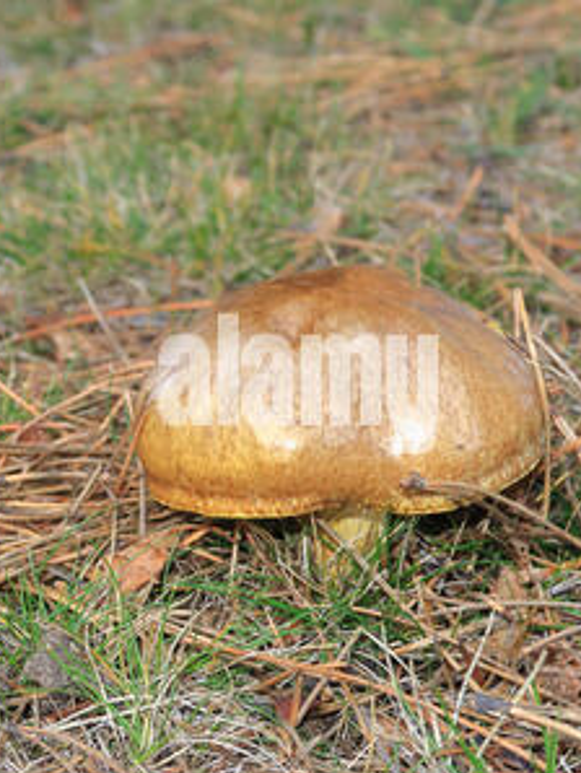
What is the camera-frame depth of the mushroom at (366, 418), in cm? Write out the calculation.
Opposite edges: (136, 418), (546, 418)
Real span across the view ≈ 9.5 cm
Span in pixels = 546 - 136 = 410 px
Focal length ≈ 3020 px
Depth = focal length · real span / span in pixels = 3020 · 9.5 / 410 = 70.0 cm
